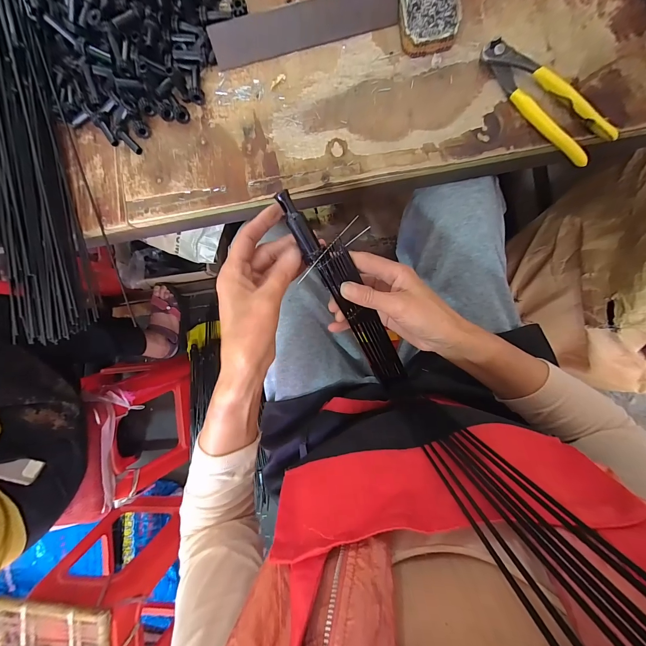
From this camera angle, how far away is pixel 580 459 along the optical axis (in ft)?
0.650

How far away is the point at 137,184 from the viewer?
0.360 m

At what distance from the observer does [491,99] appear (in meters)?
0.316

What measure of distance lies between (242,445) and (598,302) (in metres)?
0.583

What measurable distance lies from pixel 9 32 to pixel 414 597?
67.7 centimetres

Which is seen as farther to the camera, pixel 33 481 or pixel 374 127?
pixel 33 481

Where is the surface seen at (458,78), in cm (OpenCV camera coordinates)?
(15.5, -27.8, 32.1)

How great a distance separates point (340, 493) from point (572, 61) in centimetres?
50.1

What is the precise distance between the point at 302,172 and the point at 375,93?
0.125m

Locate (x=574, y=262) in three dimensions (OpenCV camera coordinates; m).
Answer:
(0.458, -0.110, 0.512)

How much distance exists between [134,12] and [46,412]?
0.684m

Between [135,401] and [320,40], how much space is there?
91.8 cm

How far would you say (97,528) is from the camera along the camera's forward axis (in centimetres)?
92.2

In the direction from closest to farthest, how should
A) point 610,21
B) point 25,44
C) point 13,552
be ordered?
point 610,21 → point 25,44 → point 13,552

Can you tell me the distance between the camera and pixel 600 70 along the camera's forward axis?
0.989 feet

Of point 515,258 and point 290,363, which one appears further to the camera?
point 515,258

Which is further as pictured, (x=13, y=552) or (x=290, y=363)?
(x=13, y=552)

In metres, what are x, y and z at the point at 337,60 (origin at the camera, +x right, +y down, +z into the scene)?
(0.017, -0.313, 0.336)

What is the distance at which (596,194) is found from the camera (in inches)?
19.34

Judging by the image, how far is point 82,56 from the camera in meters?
0.340

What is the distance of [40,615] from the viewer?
66.7cm

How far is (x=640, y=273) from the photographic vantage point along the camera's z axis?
1.324 ft

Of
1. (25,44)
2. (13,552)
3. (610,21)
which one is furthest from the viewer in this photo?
(13,552)
